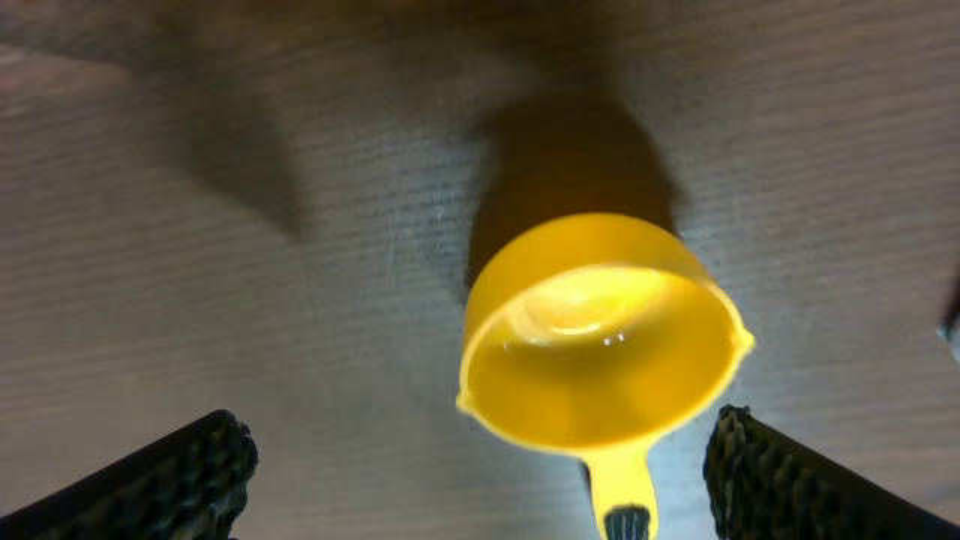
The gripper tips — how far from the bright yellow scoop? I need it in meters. 0.065 metres.
